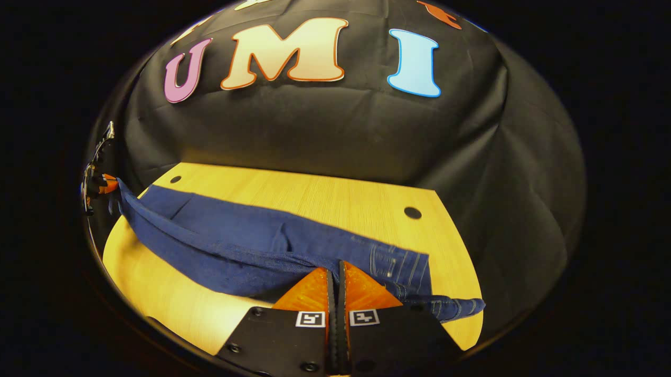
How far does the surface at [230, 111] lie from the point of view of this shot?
395mm
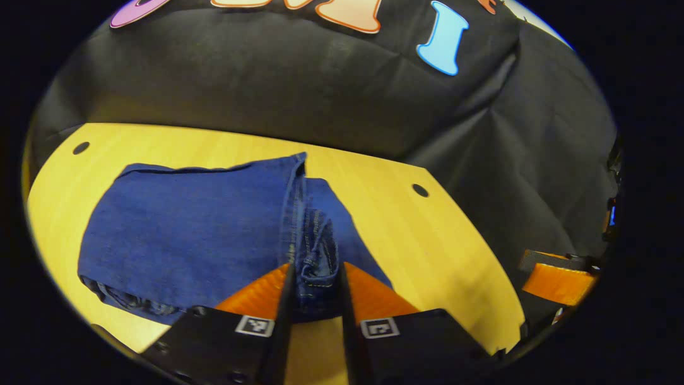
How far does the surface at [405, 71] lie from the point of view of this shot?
342mm
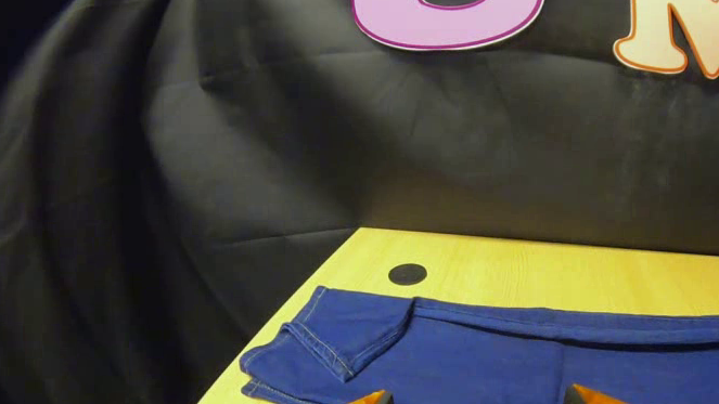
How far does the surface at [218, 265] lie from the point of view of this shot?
732mm
